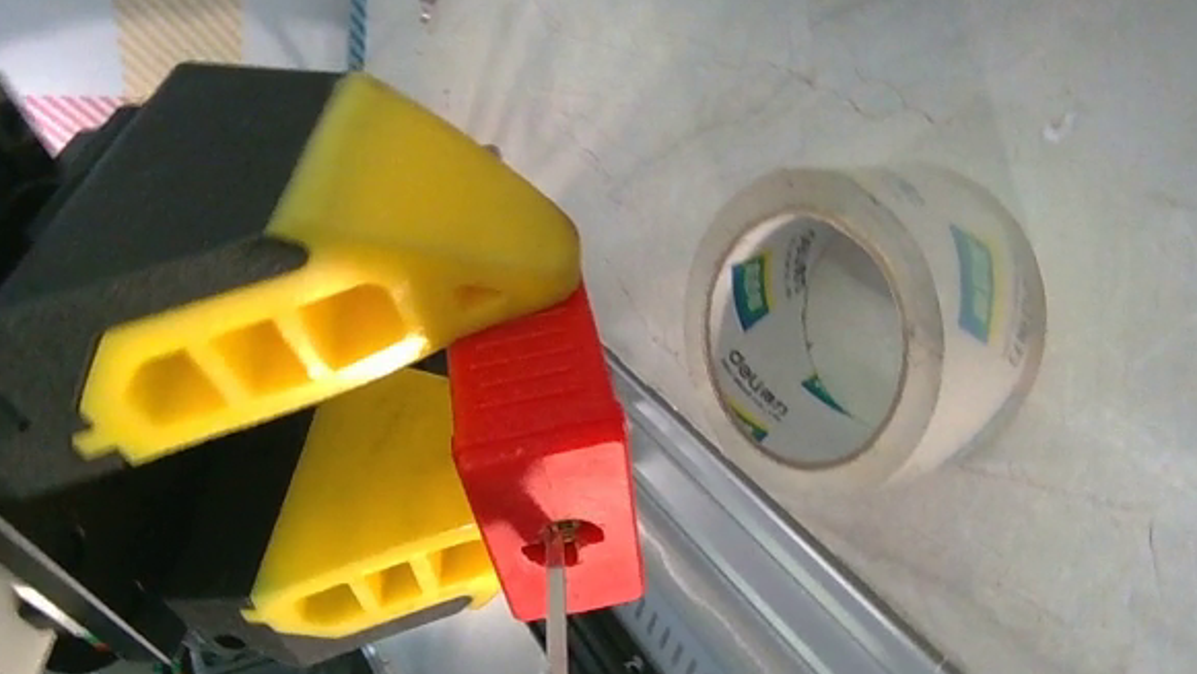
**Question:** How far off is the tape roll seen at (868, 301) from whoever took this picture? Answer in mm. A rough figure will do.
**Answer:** 277 millimeters

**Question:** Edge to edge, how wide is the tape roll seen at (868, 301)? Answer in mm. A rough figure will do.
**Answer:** 108 millimeters

